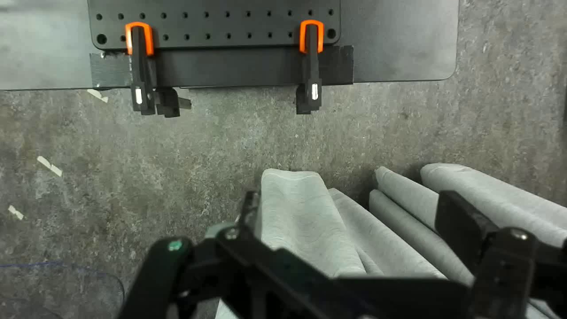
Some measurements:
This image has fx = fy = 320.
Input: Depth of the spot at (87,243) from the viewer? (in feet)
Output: 5.2 ft.
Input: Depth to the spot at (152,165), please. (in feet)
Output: 5.1 ft.
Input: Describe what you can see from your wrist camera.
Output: A black gripper is at the bottom of the view with folds of light grey cloth behind it, above a mottled grey floor, and a dark surface with a perforated black panel and two black-and-orange clamps is at the top.
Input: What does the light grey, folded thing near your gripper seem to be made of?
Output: Fabric
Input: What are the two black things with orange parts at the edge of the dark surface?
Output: Clamps
